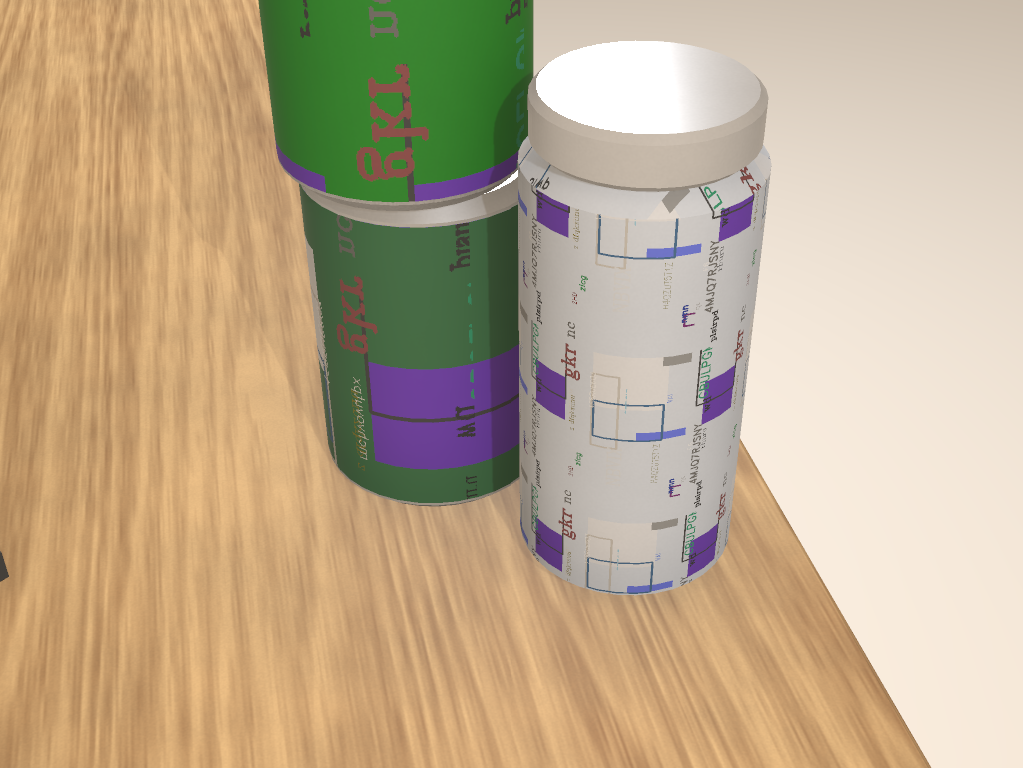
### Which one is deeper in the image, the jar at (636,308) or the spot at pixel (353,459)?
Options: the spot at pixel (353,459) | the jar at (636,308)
the spot at pixel (353,459)

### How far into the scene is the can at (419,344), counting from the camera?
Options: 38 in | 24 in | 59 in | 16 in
16 in

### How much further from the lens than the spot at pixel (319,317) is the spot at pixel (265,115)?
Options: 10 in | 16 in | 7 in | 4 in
10 in

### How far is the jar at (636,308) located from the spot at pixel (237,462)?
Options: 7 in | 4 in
7 in

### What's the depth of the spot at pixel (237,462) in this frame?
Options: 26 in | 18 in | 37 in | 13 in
18 in

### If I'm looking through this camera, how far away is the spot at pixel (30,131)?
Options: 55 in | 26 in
26 in

